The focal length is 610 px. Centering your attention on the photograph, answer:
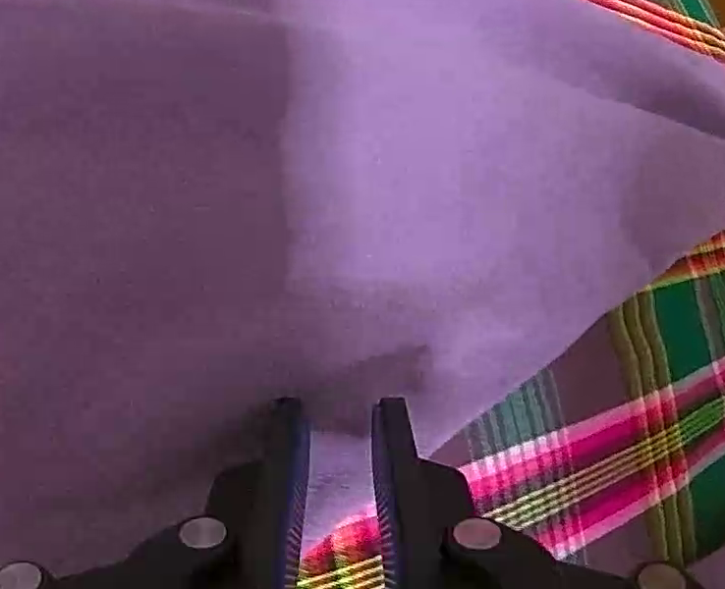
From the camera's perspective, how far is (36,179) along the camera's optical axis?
116mm

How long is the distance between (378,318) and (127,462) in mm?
68

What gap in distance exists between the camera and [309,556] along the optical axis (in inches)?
5.12

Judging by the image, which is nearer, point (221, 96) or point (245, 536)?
point (245, 536)

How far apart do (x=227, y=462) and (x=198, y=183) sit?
0.063 meters

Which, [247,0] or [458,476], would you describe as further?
[247,0]

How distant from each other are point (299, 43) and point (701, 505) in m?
0.220

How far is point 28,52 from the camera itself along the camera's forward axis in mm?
119

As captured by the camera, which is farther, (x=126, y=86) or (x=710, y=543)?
(x=710, y=543)

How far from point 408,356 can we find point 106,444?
0.075 meters

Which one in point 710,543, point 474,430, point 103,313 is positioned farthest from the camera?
point 710,543

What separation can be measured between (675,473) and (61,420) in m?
0.201

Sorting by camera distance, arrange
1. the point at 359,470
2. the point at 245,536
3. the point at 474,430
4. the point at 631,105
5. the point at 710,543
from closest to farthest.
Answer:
the point at 245,536
the point at 359,470
the point at 474,430
the point at 710,543
the point at 631,105

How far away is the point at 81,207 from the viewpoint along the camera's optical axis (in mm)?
119

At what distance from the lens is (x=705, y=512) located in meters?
0.200

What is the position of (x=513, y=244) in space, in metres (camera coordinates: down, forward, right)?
(-0.014, 0.175, 0.045)

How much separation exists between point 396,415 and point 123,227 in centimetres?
7.0

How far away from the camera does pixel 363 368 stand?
14.4 cm

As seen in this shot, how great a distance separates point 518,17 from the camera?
0.201 metres

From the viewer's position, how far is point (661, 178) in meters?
0.224

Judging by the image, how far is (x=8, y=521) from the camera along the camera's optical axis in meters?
0.099

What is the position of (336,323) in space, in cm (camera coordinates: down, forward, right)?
(0.7, 14.2, -0.6)

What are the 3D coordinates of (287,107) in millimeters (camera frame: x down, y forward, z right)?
(-48, 150, -19)
